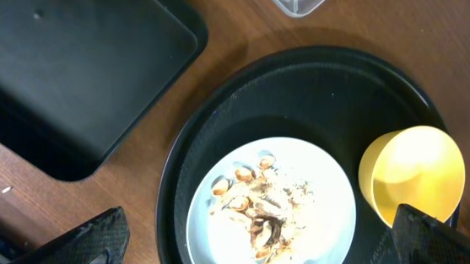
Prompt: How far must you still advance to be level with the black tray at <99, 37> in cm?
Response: 19.9cm

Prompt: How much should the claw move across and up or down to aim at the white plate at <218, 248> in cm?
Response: left by 4.8cm and down by 18.0cm

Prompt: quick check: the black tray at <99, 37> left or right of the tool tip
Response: left

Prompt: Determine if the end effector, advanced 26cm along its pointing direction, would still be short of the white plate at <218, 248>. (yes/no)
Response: no

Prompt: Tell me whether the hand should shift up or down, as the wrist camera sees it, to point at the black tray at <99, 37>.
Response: up

